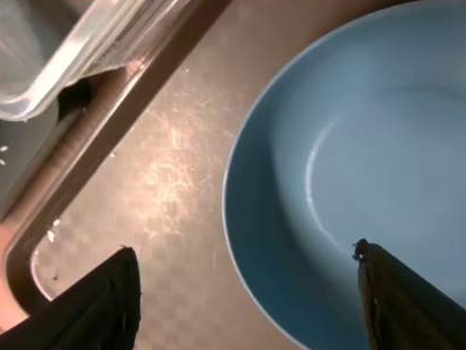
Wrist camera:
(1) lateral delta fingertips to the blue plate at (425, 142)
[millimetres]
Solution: Something like 105 millimetres to the right.
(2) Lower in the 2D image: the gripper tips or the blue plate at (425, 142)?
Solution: In the 2D image, the gripper tips appear lower than the blue plate at (425, 142).
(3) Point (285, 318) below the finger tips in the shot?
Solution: Yes.
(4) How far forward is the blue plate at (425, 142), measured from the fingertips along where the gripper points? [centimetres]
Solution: Looks like 12.3 centimetres.
